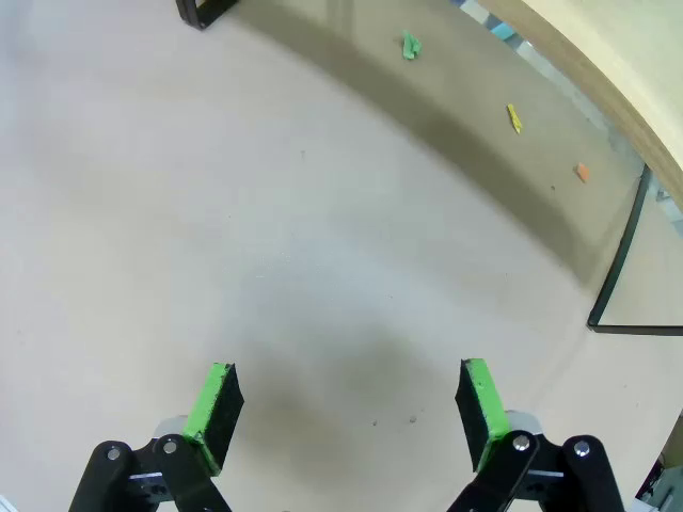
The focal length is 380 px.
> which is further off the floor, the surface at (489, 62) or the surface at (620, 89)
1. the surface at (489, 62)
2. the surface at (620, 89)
2
